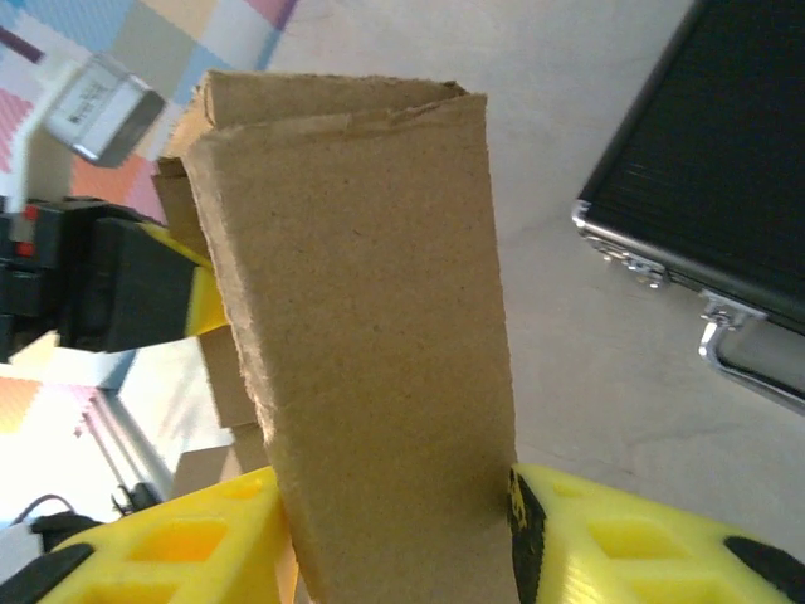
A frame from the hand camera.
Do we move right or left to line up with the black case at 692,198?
right
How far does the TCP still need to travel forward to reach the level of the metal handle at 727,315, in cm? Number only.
17.7
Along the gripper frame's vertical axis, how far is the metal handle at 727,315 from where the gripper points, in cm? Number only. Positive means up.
-5.5
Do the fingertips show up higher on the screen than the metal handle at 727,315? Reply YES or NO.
NO
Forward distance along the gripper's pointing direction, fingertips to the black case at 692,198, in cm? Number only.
19.8
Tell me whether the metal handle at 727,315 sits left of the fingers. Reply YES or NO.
NO
